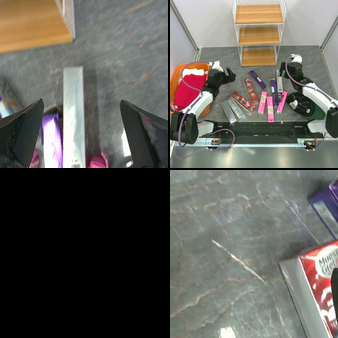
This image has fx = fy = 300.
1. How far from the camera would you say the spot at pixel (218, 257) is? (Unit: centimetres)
28.1
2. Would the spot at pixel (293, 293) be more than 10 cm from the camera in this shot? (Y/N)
Y
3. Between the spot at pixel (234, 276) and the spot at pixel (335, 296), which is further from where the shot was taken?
spot at pixel (234, 276)
